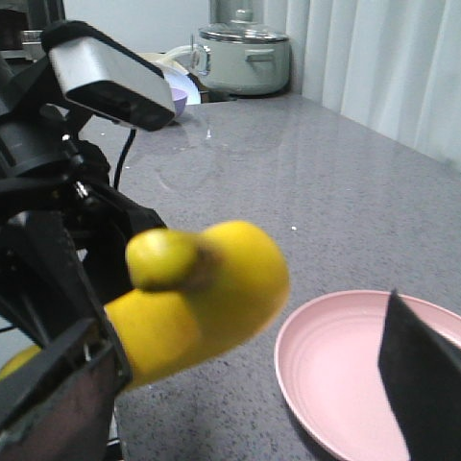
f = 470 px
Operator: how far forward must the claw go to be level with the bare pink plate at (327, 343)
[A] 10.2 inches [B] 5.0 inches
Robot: A
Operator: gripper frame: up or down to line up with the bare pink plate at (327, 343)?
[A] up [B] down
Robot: B
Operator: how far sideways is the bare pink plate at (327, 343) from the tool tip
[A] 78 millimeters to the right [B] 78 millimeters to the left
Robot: A
